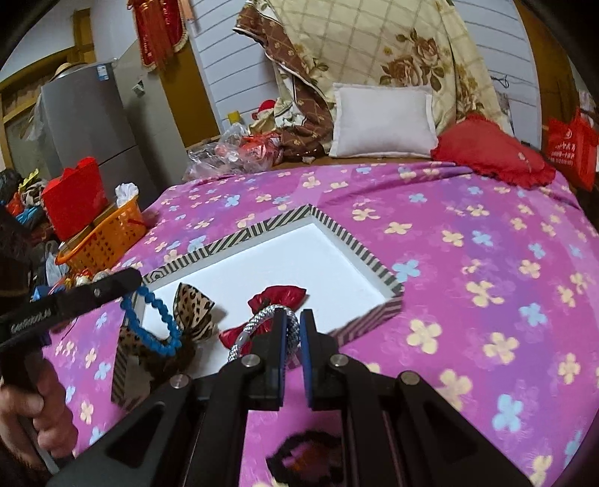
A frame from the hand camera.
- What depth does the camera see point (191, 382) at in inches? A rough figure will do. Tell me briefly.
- About 3in from the camera.
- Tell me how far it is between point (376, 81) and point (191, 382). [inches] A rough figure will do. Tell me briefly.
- Estimated: 42in.
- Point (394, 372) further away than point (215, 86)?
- no
